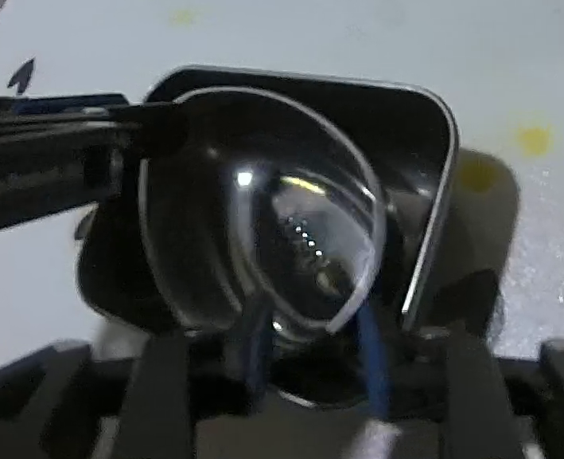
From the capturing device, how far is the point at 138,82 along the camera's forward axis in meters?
0.323

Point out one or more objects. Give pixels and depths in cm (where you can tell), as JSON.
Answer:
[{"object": "steel bowl", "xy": [262, 219], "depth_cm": 19.4}, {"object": "tray", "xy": [438, 139]}]

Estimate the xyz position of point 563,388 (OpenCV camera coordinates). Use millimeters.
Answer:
(37, 22, 71)

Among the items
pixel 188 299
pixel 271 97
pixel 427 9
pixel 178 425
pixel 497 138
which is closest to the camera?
pixel 178 425

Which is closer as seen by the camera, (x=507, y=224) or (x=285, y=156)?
(x=285, y=156)

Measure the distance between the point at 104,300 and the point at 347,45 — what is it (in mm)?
158

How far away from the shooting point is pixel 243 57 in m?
0.293

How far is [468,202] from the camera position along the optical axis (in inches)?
8.70

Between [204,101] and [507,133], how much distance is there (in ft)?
0.390

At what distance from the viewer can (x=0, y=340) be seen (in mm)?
317

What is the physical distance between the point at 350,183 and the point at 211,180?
0.159ft

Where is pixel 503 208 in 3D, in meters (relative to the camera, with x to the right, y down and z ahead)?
(0.083, -0.007, 0.214)

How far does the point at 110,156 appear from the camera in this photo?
0.496 feet

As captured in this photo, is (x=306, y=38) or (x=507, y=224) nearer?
(x=507, y=224)

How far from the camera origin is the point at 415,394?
0.274 feet

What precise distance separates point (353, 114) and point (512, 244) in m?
0.077

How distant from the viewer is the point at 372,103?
183 millimetres

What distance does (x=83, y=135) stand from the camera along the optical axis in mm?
142
